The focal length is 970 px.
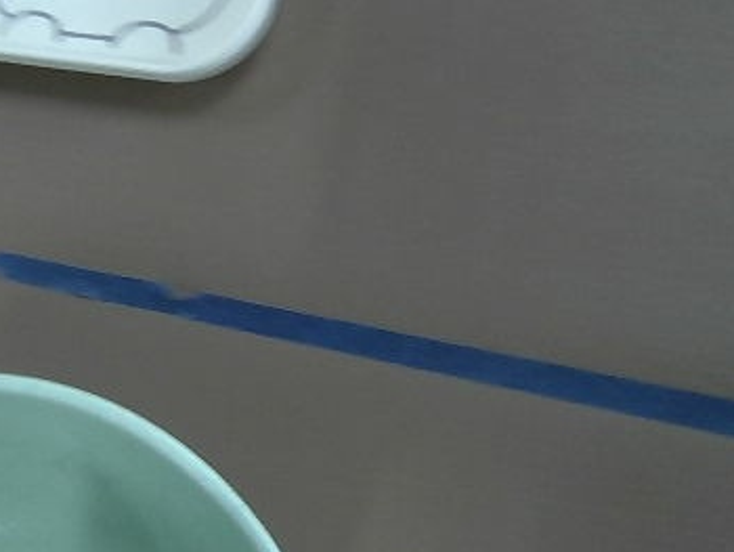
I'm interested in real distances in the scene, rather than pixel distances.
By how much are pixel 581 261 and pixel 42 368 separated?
0.18 meters

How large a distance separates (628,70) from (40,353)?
0.21 m

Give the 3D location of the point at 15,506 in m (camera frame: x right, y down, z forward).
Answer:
(-0.072, 0.047, 0.192)

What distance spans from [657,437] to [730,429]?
0.061 ft

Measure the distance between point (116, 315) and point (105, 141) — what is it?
0.07 meters

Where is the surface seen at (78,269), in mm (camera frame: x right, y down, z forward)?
(-99, -2, 325)

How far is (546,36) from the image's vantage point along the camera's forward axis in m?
0.32

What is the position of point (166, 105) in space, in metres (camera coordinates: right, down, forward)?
(-0.071, -0.060, 0.337)

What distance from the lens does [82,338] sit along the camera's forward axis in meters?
0.32

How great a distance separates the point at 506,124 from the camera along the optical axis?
311 mm

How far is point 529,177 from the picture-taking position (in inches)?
11.97

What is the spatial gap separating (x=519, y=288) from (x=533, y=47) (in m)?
0.08

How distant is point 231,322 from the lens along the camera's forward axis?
1.013ft

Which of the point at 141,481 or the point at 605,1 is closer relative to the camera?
the point at 141,481

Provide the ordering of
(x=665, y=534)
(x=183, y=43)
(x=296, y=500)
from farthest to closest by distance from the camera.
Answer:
(x=183, y=43) > (x=296, y=500) > (x=665, y=534)

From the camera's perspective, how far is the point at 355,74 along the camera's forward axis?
326 mm

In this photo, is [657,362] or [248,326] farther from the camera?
[248,326]

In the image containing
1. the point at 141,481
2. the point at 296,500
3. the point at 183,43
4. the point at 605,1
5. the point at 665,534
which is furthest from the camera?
the point at 183,43

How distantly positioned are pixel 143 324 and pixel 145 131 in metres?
0.07

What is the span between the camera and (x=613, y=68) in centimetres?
30.9

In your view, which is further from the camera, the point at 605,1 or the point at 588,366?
the point at 605,1

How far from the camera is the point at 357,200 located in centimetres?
31.3

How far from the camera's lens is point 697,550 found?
0.27 meters
